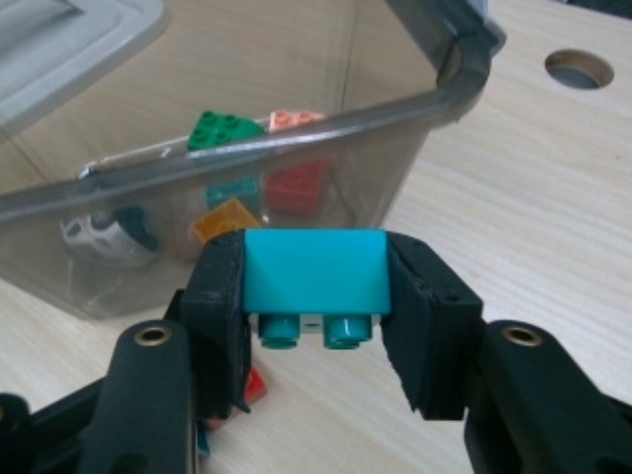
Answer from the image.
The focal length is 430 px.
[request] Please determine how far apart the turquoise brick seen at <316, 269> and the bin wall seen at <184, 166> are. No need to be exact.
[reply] About 64 millimeters.
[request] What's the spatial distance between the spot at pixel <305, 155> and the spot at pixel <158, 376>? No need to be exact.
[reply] About 97 millimeters.
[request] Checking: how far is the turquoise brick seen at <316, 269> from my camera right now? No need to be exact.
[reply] About 93 millimeters.
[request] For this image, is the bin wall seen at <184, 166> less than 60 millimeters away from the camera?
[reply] No.
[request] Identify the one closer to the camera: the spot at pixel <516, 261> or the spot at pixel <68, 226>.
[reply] The spot at pixel <68, 226>.
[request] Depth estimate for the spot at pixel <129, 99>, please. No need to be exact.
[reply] About 280 millimeters.
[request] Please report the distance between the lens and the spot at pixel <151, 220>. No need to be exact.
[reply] About 162 millimeters.
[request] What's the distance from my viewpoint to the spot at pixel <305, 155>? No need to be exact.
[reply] About 142 millimeters.
